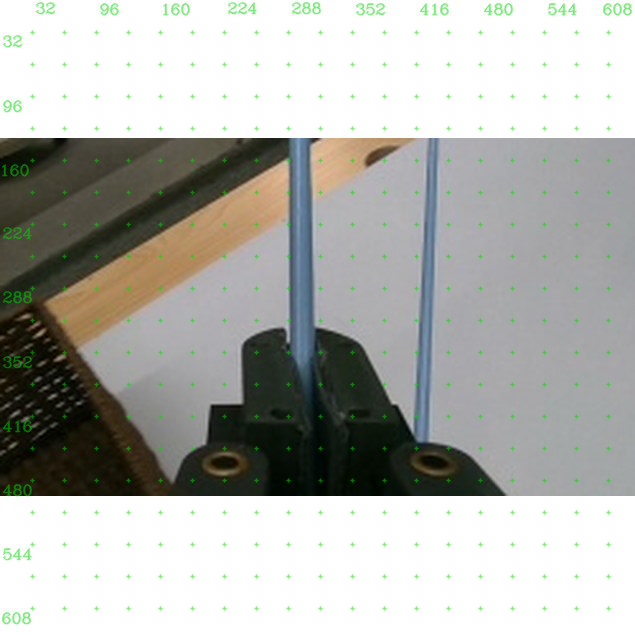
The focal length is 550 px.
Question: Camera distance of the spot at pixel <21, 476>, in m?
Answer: Around 0.359 m

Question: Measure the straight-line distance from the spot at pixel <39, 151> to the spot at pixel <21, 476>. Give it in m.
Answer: Around 1.625 m

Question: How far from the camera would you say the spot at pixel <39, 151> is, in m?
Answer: Around 1.683 m

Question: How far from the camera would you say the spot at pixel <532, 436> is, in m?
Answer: Around 0.364 m

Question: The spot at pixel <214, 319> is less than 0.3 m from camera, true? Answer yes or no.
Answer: No

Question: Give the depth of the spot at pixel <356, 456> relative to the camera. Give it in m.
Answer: Around 0.076 m

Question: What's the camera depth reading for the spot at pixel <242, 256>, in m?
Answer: Around 0.486 m

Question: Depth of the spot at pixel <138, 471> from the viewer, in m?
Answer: Around 0.235 m

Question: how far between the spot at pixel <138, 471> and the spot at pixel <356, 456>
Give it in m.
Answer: Around 0.187 m

